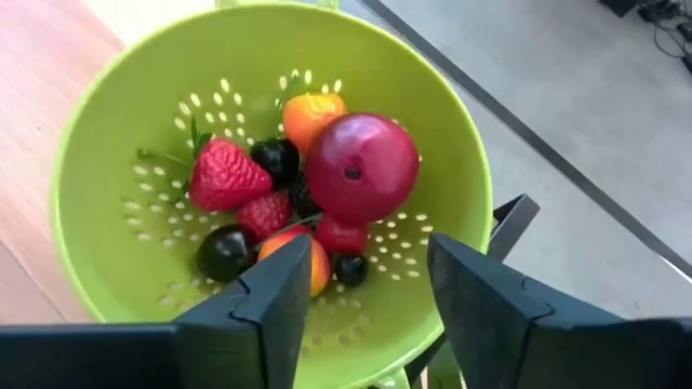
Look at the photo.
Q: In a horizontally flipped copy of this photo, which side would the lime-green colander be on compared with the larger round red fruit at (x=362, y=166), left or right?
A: Right.
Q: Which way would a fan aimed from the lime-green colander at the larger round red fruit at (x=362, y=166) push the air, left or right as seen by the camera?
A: Right.
